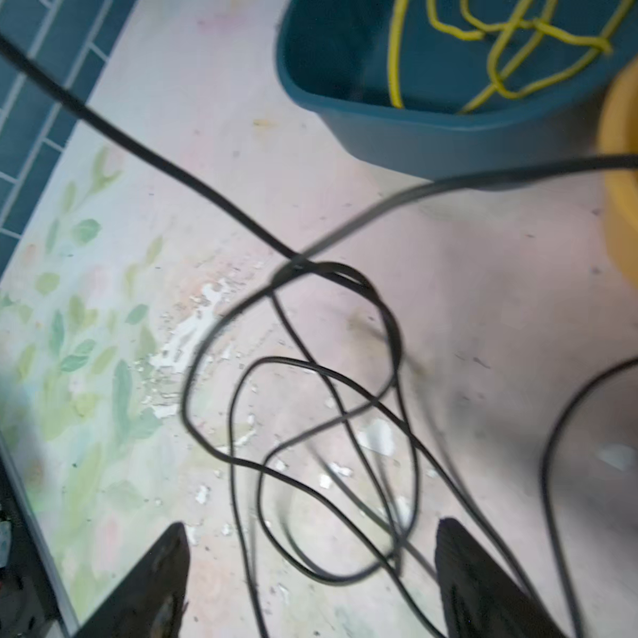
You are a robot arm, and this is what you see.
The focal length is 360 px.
Would a leftward move of the gripper carry it away from the blue bin seen at (421, 140)?
A. Yes B. No
Answer: A
If the gripper were moved 20 centimetres forward, would its fingertips pass beyond the blue bin seen at (421, 140)?
A. Yes B. No
Answer: A
To steer the gripper away from the blue bin seen at (421, 140), which vertical direction in the image is correct?
A. up B. down
Answer: B
